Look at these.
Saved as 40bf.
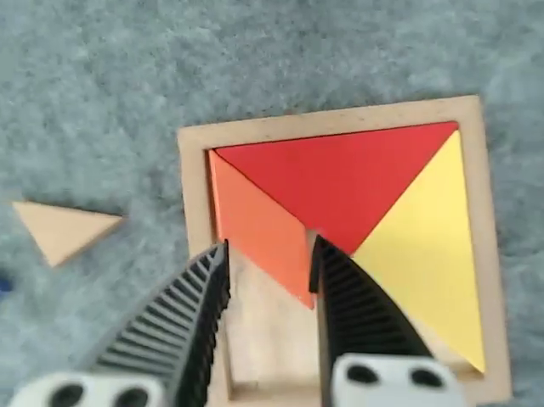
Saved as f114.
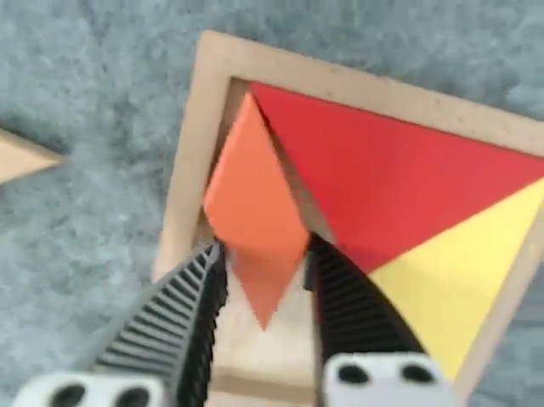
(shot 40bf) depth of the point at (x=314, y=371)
6.4 inches

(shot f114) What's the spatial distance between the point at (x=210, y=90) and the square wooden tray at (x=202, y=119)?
0.3 inches

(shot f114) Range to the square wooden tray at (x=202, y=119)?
4.3 inches

